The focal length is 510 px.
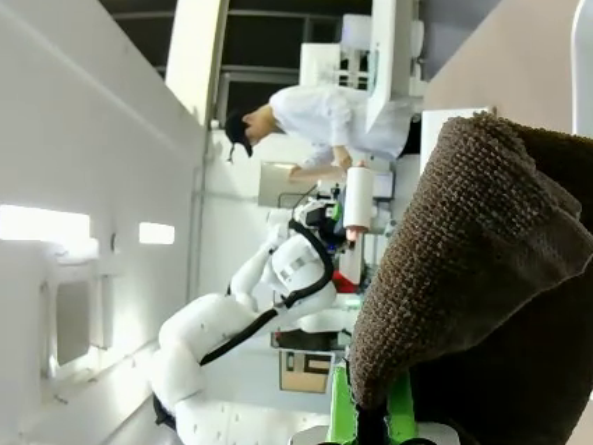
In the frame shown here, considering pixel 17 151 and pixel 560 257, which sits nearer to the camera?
pixel 560 257

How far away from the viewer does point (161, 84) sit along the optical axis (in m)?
4.609

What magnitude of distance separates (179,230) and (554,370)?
17.903 feet

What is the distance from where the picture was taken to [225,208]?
241.62 inches

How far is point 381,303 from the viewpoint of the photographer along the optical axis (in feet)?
0.430

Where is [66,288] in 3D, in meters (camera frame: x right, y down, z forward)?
(-1.444, 0.391, 2.957)

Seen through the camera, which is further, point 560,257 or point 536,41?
point 536,41

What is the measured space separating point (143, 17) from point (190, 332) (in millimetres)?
5689

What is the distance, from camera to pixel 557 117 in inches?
19.37

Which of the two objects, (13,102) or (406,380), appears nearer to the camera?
(406,380)

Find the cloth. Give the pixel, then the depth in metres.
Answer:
(493, 262), 0.123 metres

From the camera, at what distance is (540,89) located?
0.535 m

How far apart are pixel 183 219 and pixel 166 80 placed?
1.685 meters

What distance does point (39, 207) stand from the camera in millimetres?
2645

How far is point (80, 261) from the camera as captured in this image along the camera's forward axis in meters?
3.154

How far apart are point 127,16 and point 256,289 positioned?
5.672 meters

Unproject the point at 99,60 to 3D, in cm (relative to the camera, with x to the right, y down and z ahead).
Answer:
(-138.0, -111.9, 325.9)

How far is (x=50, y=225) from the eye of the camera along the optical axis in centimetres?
277.7
